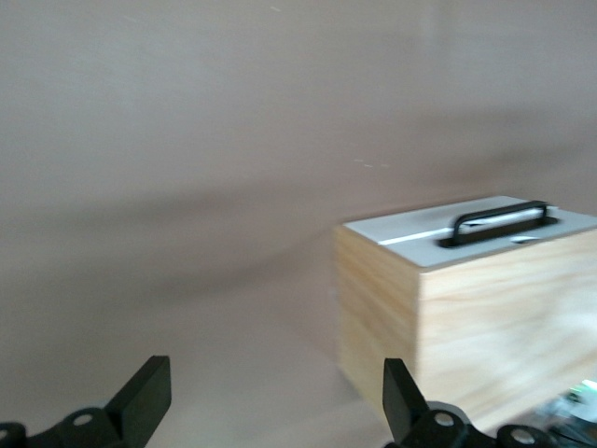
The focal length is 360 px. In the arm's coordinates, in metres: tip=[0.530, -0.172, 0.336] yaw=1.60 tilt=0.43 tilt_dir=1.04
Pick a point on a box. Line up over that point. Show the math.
Box: pixel (488, 316)
Where the gripper would land: (198, 206)
Gap right in the image ≈ 0.288 m
Gap up in the image ≈ -0.118 m
Image right, in the arm's axes = (cos(yaw), sin(yaw)) = (cos(1.60), sin(1.60)) = (-0.029, 1.000)
Image up, in the arm's axes = (-sin(yaw), cos(yaw)) = (-1.000, -0.029)
Move = gap right × image right + gap up × image up = 0.288 × (-0.029, 1.000) + (-0.118) × (-1.000, -0.029) = (0.110, 0.291) m
New position = tip + move = (0.530, -0.172) + (0.110, 0.291) = (0.640, 0.119) m
Length of the move = √(0.110² + 0.291²) = 0.311 m
Lined up already (within 0.02 m)? 0.311 ≥ 0.02, so no
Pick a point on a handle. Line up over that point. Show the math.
Handle: pixel (534, 204)
Where the gripper would land: (198, 206)
Gap right in the image ≈ 0.398 m
Gap up in the image ≈ -0.009 m
Image right, in the arm's axes = (cos(yaw), sin(yaw)) = (cos(1.60), sin(1.60)) = (-0.029, 1.000)
Image up, in the arm's axes = (-sin(yaw), cos(yaw)) = (-1.000, -0.029)
Move = gap right × image right + gap up × image up = 0.398 × (-0.029, 1.000) + (-0.009) × (-1.000, -0.029) = (-0.003, 0.398) m
New position = tip + move = (0.530, -0.172) + (-0.003, 0.398) = (0.527, 0.226) m
Length of the move = √((-0.003)² + 0.398²) = 0.398 m
Lined up already (within 0.02 m)? 0.398 ≥ 0.02, so no
